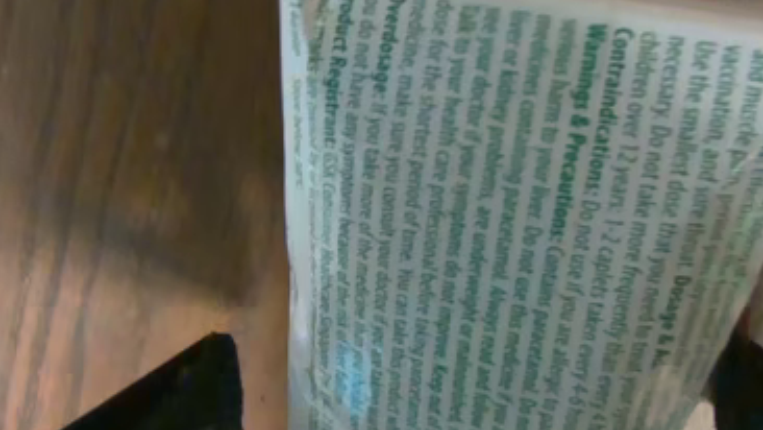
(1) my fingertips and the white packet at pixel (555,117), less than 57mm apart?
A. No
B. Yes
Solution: B
